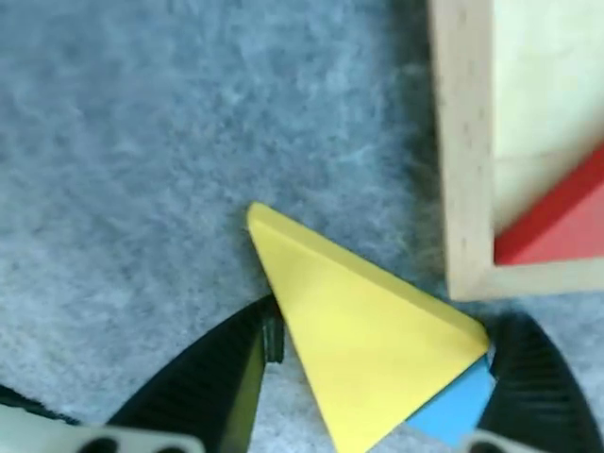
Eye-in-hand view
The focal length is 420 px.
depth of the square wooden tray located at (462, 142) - 7.2 centimetres
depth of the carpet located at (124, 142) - 9.5 centimetres
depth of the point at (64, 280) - 12.3 centimetres
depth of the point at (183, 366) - 9.1 centimetres
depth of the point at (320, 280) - 10.1 centimetres
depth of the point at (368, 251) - 10.1 centimetres
